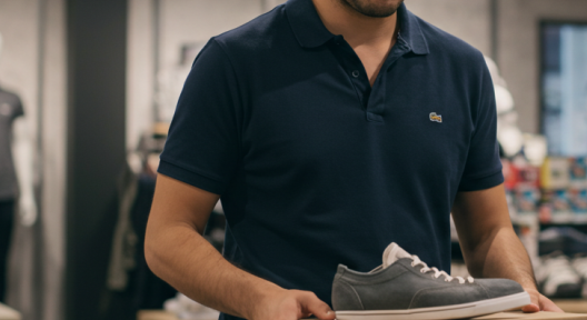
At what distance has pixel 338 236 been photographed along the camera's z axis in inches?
56.8

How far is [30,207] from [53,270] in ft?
2.87

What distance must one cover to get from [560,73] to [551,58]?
150 millimetres

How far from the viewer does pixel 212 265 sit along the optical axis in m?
1.40

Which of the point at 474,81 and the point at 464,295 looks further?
the point at 474,81

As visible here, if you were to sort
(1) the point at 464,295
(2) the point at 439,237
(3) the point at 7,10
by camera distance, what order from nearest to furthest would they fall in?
(1) the point at 464,295 → (2) the point at 439,237 → (3) the point at 7,10

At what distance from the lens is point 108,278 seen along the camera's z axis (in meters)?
7.47

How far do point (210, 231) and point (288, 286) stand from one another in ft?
15.4

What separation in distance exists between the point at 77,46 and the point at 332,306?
6.47 meters

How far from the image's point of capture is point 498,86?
23.6ft

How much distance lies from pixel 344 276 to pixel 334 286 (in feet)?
0.06

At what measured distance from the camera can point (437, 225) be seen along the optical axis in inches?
60.7

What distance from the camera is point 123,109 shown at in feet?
25.0

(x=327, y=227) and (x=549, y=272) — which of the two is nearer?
(x=327, y=227)

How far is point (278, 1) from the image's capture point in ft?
26.7

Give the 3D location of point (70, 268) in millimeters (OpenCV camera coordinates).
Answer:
(-1496, 730, 7570)

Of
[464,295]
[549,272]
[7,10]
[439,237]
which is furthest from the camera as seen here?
[7,10]

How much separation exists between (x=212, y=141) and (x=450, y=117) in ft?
1.14

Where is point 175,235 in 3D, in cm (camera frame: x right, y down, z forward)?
(-15, 10, 144)

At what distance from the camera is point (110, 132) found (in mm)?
7613

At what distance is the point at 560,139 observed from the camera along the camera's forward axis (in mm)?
9012

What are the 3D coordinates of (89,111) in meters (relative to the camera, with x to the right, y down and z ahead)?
(-1.38, -0.33, 7.59)

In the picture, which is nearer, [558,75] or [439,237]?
[439,237]
